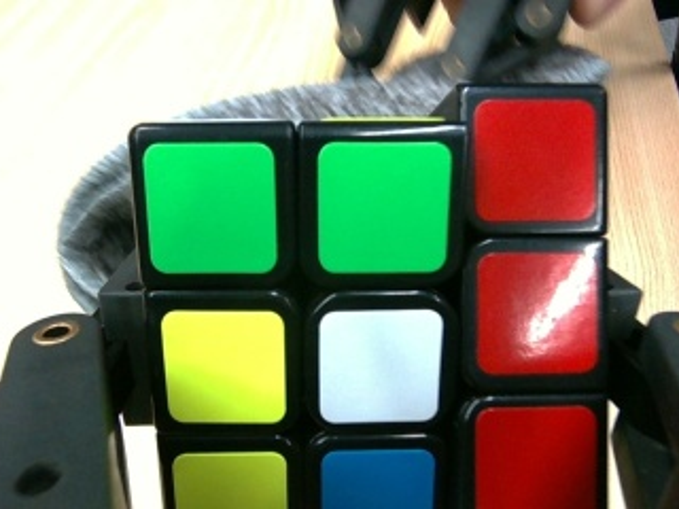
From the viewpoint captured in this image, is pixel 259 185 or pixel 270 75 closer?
pixel 259 185

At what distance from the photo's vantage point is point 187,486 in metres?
0.074

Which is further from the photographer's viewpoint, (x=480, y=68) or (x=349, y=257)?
(x=480, y=68)

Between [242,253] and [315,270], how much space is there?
0.44 inches

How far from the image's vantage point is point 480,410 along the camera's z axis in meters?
0.072

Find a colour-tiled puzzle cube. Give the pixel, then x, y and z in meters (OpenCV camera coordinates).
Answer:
(363, 319), at (0.004, 0.010, 0.071)

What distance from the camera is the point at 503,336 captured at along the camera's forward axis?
71mm

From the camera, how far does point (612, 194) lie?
0.718 ft

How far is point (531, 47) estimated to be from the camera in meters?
0.126

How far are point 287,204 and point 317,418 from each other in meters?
0.034

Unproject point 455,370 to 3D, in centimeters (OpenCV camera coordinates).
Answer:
(1.8, 1.8, 7.3)

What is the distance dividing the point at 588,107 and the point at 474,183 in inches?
0.78

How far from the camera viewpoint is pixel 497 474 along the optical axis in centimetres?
7.3

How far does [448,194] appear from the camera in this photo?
0.068 m

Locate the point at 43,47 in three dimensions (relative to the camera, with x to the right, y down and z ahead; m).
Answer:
(-0.221, -0.155, 0.330)

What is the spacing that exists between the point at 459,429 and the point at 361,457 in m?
0.016

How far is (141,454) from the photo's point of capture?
0.545 ft

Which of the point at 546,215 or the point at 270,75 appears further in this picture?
the point at 270,75
